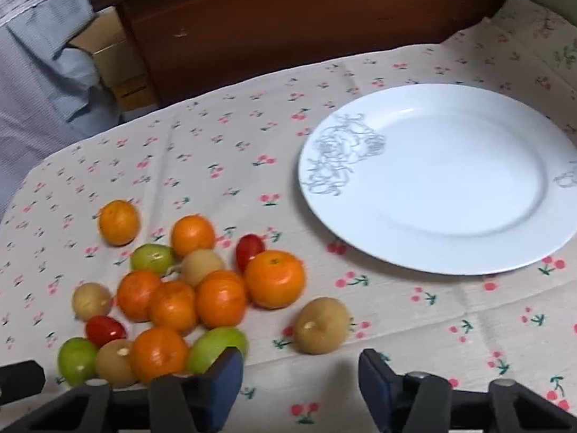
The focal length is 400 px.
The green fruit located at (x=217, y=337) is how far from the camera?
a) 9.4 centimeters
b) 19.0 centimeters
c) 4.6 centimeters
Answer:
b
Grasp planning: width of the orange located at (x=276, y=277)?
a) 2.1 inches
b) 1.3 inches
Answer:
b
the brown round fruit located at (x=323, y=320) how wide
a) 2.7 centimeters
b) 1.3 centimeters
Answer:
a
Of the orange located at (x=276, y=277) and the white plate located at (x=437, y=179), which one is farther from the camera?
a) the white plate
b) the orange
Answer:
a
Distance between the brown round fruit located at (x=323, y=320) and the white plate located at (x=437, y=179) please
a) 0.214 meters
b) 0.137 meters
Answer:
b
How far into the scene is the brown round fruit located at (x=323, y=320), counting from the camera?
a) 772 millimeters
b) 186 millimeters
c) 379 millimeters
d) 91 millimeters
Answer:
b
